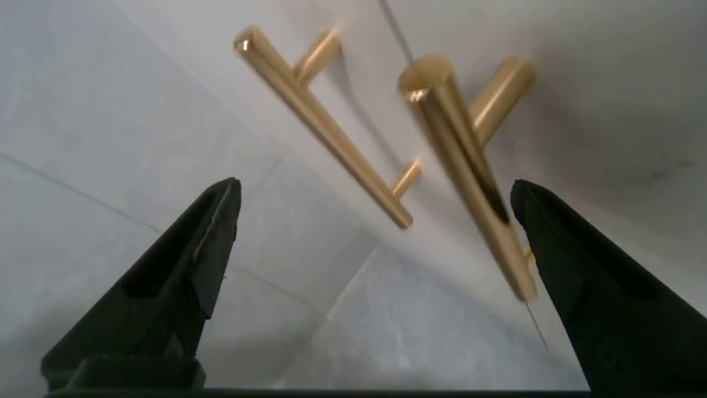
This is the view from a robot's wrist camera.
[request] Say the depth of the surface at 246,324. Give it in centimetres. No need to be exact.
[reply] ~73 centimetres
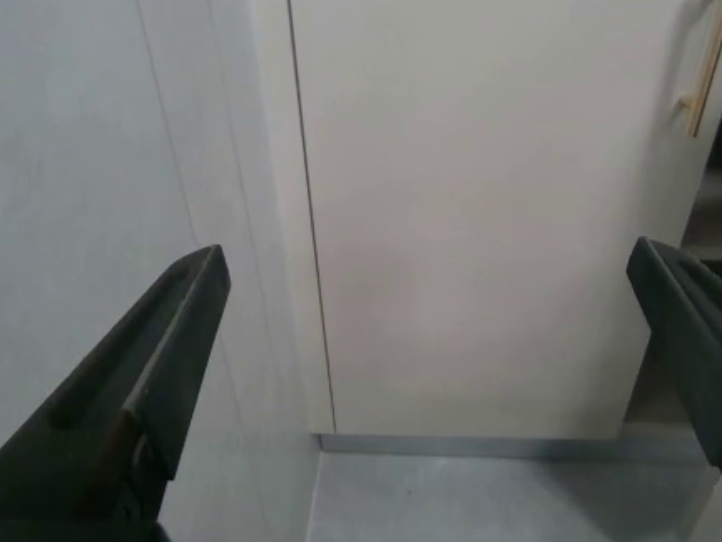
[request] Say the depth of the surface at 213,64. Give it in centimetres. No need to be exact.
[reply] ~38 centimetres
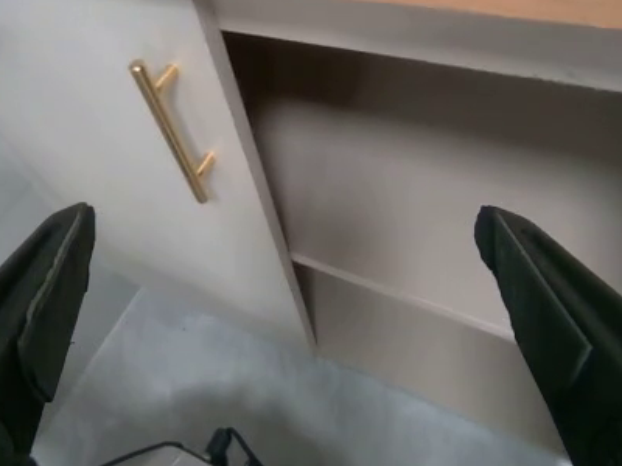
[request] Say the depth of the surface at 426,407. Give it in centimetres. No need to be exact.
[reply] ~87 centimetres
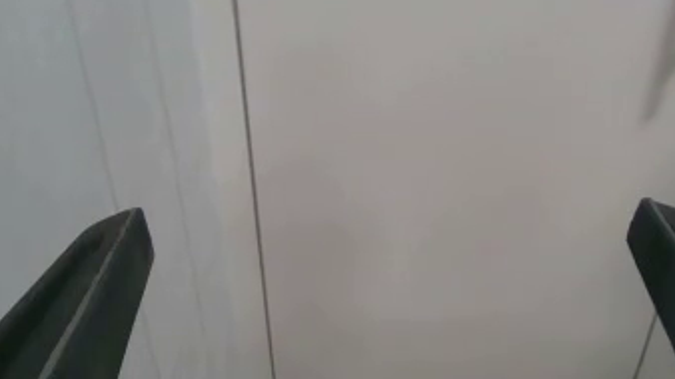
[request] Say the depth of the surface at 240,144. Give it in centimetres. No need to be exact.
[reply] ~58 centimetres
